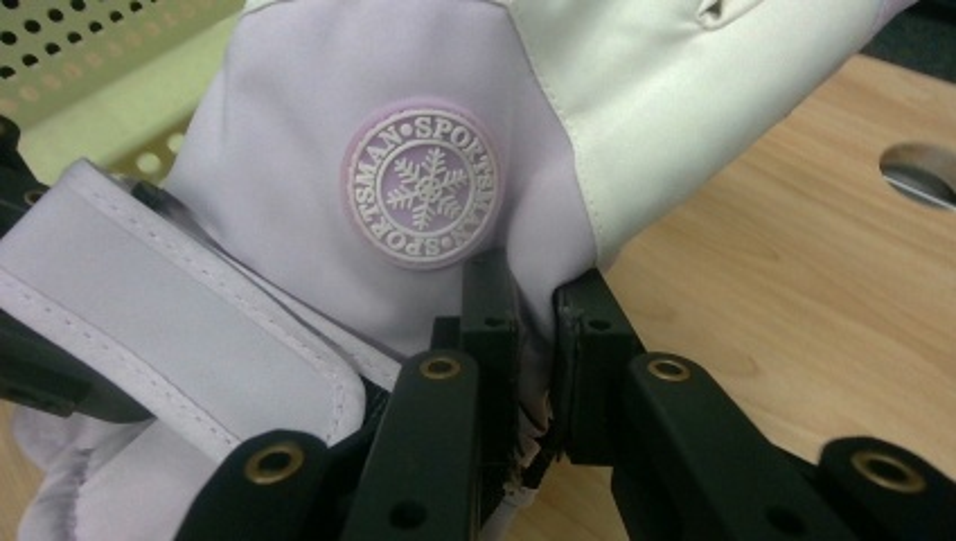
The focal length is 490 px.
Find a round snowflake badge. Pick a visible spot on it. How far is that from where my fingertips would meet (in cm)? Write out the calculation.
Where the fingertips would meet: pixel (515, 298), depth ≈ 11.2 cm
Round snowflake badge: pixel (420, 188), depth ≈ 9.6 cm
Ahead = object depth - fingertip depth = 9.6 - 11.2 = -1.6 cm
Right of the fingertips ≈ -2.0 cm
Down from the fingertips ≈ -2.2 cm
Total distance = sqrt(ahead^2 + right^2 + down^2) = sqrt((-1.6)^2 + (-2.0)^2 + (-2.2)^2) = 3.4 cm
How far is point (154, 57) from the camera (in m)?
0.364
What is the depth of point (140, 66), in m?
0.361
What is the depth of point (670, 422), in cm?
6.0
